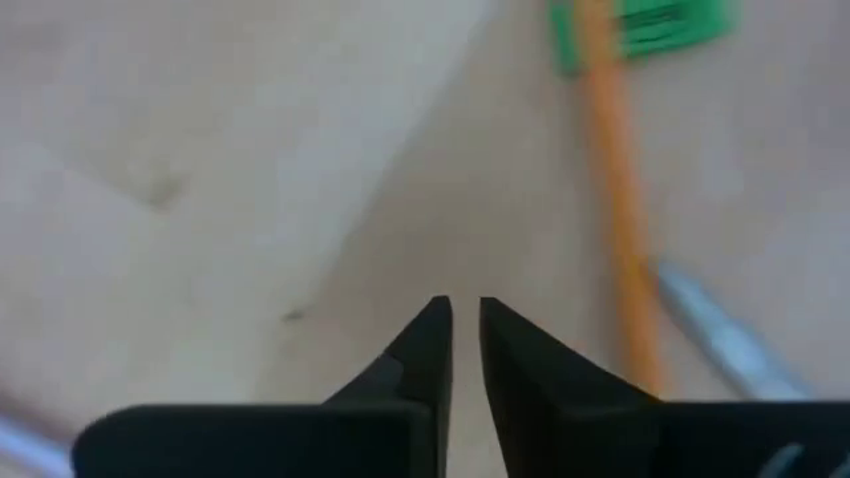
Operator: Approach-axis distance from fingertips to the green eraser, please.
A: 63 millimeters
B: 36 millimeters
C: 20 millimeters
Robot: B
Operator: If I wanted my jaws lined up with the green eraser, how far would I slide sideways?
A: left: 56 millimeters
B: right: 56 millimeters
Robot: B
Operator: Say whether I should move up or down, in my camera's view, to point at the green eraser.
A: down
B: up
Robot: B
